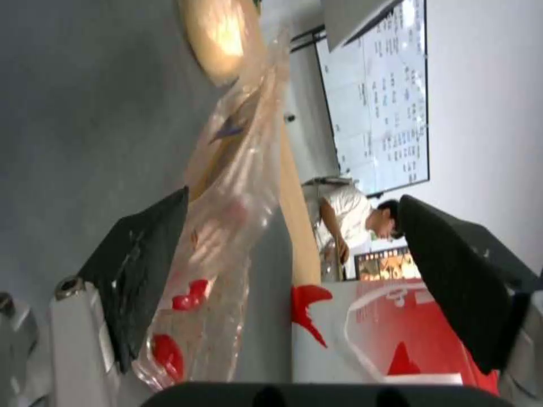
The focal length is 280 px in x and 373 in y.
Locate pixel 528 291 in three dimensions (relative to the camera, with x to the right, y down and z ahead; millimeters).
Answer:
(67, 17, 70)

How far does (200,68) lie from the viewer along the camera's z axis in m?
0.317

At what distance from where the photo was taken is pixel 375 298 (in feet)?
1.421

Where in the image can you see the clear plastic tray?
(226, 225)

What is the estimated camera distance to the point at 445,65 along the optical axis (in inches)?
99.98

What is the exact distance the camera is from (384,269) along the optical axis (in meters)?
1.584

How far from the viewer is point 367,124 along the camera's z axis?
3.019 meters

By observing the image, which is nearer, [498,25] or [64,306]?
[64,306]

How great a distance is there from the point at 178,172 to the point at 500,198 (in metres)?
3.926

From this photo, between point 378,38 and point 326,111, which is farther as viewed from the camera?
point 326,111

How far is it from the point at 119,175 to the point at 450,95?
318.7 cm

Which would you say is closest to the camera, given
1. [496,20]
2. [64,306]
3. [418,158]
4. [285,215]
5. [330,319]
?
[64,306]

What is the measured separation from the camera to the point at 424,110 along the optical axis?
2754 mm

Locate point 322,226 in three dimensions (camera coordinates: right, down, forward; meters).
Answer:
(0.400, 0.133, 2.122)

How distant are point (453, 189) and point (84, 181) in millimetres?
3674

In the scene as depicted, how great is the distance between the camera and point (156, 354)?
0.163 m

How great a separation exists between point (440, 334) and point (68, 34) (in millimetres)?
438

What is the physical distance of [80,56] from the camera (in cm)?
16.8
